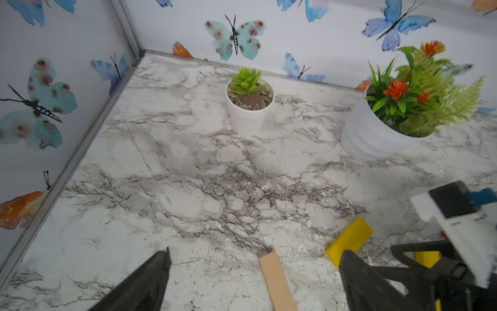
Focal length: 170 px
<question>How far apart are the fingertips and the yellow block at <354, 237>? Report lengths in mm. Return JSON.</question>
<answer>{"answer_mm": 283}</answer>
